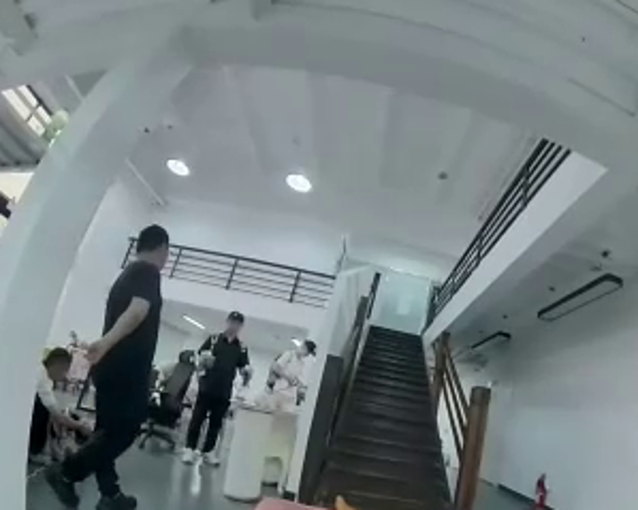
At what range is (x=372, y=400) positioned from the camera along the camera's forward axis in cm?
383.6

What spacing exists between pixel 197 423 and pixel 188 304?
427.0 cm

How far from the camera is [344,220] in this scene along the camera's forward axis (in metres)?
7.852

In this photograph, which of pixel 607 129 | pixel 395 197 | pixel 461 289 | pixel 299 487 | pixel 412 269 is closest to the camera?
pixel 607 129

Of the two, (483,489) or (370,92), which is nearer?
(483,489)

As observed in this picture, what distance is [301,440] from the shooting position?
2370mm

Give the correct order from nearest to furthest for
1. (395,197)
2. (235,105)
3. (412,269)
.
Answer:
(235,105), (395,197), (412,269)

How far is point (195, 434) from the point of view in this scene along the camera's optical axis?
10.517 feet

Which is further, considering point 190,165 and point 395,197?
point 190,165

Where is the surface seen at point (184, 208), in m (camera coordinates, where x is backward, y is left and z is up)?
(-8.319, 3.197, 1.183)

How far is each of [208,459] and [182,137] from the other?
19.543 ft

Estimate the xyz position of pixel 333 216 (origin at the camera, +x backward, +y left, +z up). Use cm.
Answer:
(-780.5, -32.6, 87.7)

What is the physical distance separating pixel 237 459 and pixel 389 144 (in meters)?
5.134

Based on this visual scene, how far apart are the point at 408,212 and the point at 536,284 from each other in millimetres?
4162

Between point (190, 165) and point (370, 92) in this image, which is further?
point (190, 165)

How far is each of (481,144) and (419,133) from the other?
0.995m

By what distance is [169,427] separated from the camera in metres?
3.627

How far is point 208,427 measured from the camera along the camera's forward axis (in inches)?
128.17

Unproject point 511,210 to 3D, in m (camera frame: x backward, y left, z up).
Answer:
(-3.255, -2.049, 0.615)

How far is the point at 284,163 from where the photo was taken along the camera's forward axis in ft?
22.553

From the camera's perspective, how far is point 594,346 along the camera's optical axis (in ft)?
7.846

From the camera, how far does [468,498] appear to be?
1.912 metres

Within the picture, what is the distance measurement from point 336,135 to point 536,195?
4.159 metres
